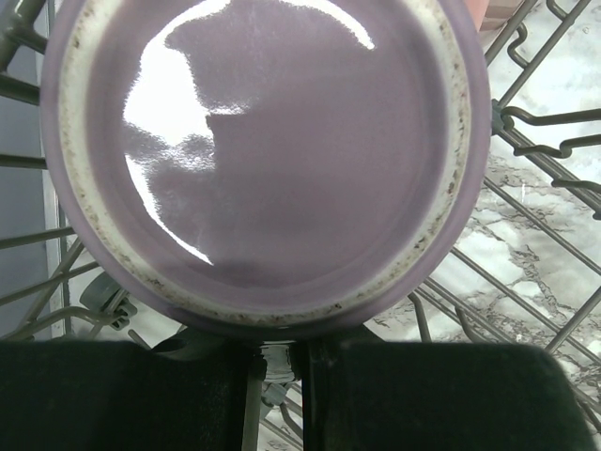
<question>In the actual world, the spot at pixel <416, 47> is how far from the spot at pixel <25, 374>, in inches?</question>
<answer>about 3.1 in</answer>
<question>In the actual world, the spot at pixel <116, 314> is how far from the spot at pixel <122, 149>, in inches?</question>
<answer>about 6.4 in</answer>
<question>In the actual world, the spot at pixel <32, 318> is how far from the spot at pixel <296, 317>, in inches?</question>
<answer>about 6.6 in</answer>
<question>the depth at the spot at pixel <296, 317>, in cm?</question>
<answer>about 8.0 cm</answer>
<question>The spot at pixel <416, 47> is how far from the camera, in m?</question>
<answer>about 0.073 m</answer>
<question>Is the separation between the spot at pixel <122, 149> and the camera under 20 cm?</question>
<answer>yes</answer>
